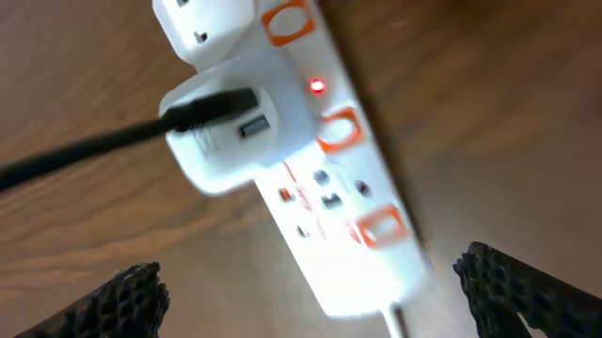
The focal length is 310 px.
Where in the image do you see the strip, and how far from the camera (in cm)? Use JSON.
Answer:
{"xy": [320, 161], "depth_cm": 14.8}

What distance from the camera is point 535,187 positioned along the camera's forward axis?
0.496ft

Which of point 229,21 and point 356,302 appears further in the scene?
point 356,302

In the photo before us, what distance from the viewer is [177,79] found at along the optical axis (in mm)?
185

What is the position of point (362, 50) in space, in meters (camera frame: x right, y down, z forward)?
(0.032, -0.059, 0.152)

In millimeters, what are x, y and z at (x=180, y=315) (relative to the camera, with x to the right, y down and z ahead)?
(-98, 124, 252)

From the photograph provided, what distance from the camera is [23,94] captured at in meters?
0.221

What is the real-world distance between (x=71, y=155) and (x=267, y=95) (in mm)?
65

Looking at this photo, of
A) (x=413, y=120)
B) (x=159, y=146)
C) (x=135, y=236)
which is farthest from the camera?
(x=135, y=236)

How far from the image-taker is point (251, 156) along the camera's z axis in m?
0.121

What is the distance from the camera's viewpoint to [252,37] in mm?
137

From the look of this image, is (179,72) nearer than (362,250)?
No

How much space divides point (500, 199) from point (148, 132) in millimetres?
166

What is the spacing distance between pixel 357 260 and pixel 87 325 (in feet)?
0.402

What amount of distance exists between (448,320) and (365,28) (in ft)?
0.582

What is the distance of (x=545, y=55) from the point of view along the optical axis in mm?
134

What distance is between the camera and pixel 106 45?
19.0cm

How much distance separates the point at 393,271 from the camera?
0.157 metres
